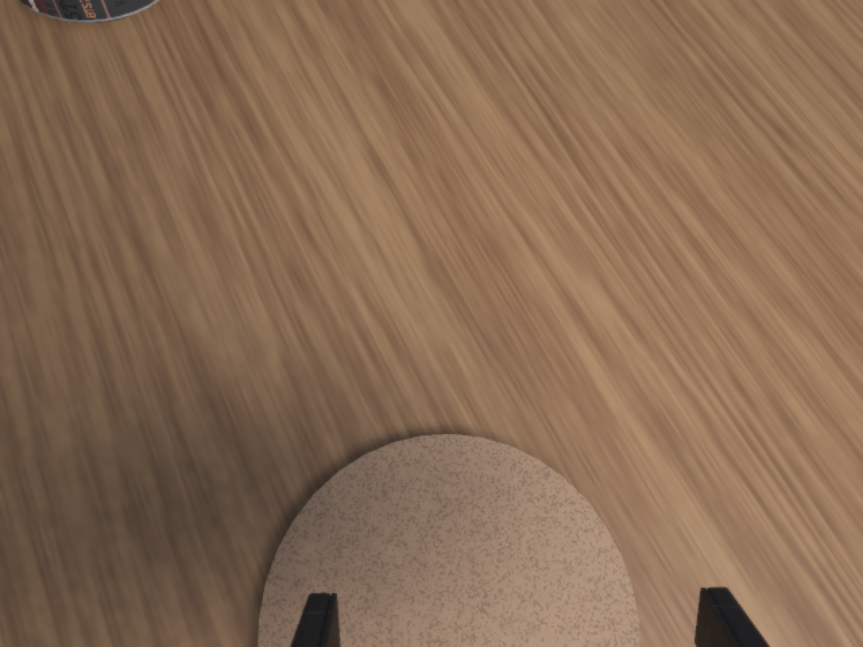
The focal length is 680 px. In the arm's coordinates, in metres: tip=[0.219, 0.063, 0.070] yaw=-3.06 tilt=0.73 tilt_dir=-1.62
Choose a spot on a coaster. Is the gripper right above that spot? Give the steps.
Coaster: at (452, 554)
Going straight down, the gripper lands at: (469, 620)
Offset right in the image: about -0.004 m
Offset up in the image: about 0.016 m
Image right, in the arm's axes = (cos(yaw), sin(yaw)) = (cos(-3.06), sin(-3.06)) = (-0.997, -0.082)
Image up, in the arm's axes = (-sin(yaw), cos(yaw)) = (0.082, -0.997)
Move = offset right * image right + offset up * image up = -0.004 * (-0.997, -0.082) + 0.016 * (0.082, -0.997) = (0.005, -0.016) m
Target = tip + move = (0.219, 0.063) + (0.005, -0.016) = (0.224, 0.047) m
Length of the move = sqrt(0.005^2 + (-0.016)^2) = 0.017 m
Lined up (within 0.02 m)? 0.017 < 0.02, so yes
